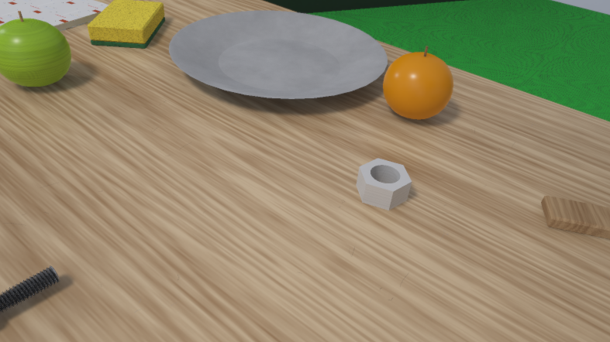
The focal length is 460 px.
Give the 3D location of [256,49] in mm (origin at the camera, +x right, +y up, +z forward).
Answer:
(-63, 159, 594)

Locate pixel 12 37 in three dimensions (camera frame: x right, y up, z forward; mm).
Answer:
(-278, 127, 439)

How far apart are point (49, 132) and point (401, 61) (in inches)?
13.41

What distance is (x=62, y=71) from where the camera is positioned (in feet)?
1.56

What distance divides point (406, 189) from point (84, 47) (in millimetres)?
442

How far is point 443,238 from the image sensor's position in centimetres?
34.6

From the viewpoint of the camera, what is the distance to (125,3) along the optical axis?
24.77 inches

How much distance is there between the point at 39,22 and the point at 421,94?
0.39 m

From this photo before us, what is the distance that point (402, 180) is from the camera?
36.7 cm

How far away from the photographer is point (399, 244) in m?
0.34

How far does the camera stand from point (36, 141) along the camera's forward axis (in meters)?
0.41

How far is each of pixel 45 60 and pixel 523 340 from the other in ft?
1.56

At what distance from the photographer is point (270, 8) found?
0.73 m

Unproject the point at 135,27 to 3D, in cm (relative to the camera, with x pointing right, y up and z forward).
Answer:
(-20.8, 17.7, 56.4)

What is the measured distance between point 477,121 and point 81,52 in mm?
473

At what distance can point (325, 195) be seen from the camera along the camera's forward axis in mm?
377

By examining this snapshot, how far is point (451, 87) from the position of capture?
1.498 feet

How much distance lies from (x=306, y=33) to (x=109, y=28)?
0.25 metres
